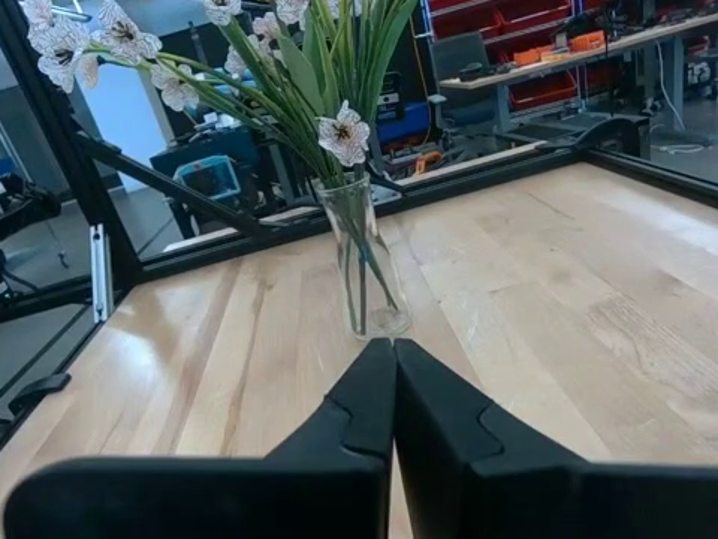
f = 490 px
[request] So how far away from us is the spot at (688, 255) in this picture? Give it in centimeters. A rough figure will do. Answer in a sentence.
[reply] Looking through the camera, the spot at (688, 255) is about 43 centimetres away.
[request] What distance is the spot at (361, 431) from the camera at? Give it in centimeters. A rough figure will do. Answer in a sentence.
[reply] The depth of the spot at (361, 431) is 6 centimetres.
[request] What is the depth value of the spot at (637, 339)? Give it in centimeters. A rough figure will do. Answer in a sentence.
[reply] The picture puts the spot at (637, 339) at a depth of 35 centimetres.
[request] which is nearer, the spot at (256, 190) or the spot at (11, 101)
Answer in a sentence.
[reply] Of the spot at (256, 190) and the spot at (11, 101), nearest the camera position is the spot at (256, 190).
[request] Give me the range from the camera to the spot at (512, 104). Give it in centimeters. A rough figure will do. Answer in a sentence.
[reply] The spot at (512, 104) lies at roughly 380 centimetres from the camera.
